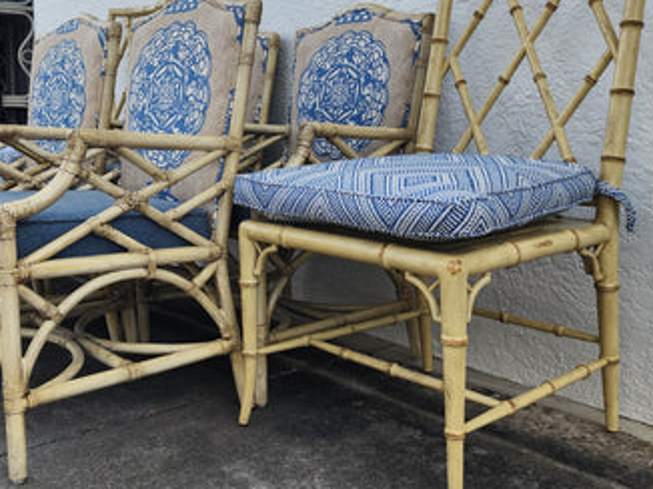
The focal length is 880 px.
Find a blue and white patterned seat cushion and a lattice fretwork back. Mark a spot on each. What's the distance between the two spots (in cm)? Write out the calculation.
Blue and white patterned seat cushion: pixel (423, 193), depth ≈ 129.6 cm
Lattice fretwork back: pixel (543, 33), depth ≈ 179.0 cm
Gap in the image plane ≈ 46.3 cm
Depth gap = 179.0 − 129.6 = 49.4 cm
Distance = √(gap in the image plane² + depth gap²) = √(46.3² + 49.4²) = 67.7 cm
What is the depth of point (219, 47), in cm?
184.8
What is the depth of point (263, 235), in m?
1.584
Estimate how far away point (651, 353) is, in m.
1.651
